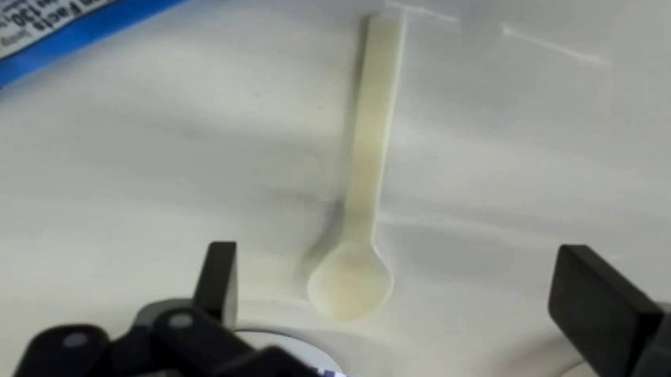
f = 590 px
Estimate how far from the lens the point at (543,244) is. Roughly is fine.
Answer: Close to 10 in.
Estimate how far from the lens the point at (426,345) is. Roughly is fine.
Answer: Close to 12 in.
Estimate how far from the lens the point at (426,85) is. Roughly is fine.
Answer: Close to 7 in.
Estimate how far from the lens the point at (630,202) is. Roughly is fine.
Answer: Close to 9 in.
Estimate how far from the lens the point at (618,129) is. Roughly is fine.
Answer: Close to 8 in.
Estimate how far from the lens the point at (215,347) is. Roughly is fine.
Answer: Close to 4 in.
